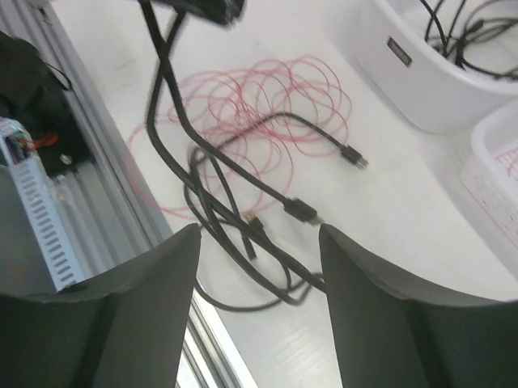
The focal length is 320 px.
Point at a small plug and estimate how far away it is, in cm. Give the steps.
Pixel: (350, 153)
Opposite edges: (340, 147), (366, 166)
Span in the image = sqrt((366 - 340)^2 + (166 - 147)^2) = 32 px
Physical span: about 4.7 cm
Distance = focal length * physical span / span in the image = 320 * 4.7 / 32 = 47.0 cm
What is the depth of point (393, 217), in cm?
43.8
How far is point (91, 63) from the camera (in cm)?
53.0
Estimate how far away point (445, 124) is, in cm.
43.1
